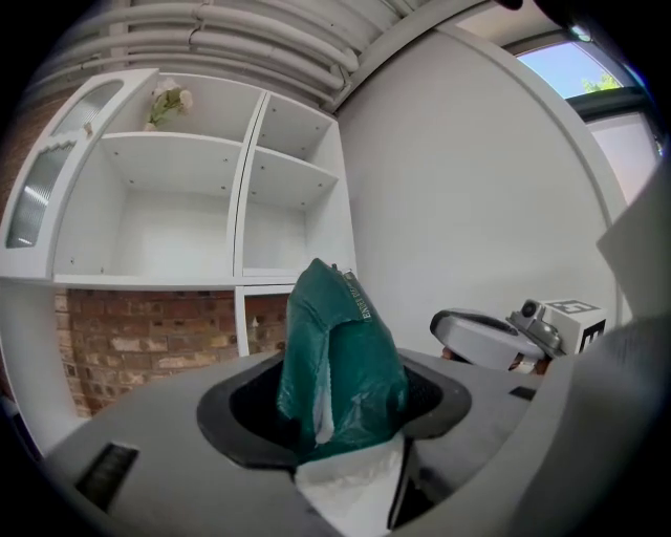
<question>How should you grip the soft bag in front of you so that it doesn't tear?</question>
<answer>Gently, with light pressure</answer>
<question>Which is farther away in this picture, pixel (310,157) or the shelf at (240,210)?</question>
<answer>pixel (310,157)</answer>
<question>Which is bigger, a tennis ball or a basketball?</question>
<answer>A basketball is bigger than a tennis ball.</answer>
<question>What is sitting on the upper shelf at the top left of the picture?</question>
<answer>Pale flowers with green leaves</answer>
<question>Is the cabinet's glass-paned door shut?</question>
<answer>No, the door is standing open.</answer>
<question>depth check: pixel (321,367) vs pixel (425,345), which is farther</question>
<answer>pixel (425,345)</answer>
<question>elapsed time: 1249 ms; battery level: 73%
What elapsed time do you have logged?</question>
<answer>1249 ms</answer>
